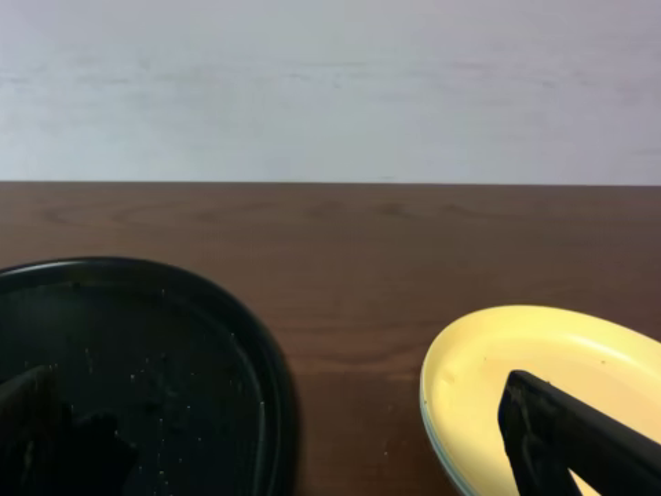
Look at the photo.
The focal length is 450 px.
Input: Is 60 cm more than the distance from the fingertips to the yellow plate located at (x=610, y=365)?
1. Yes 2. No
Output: 1.
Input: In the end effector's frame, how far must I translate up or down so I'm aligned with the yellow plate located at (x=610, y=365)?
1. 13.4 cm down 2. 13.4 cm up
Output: 1.
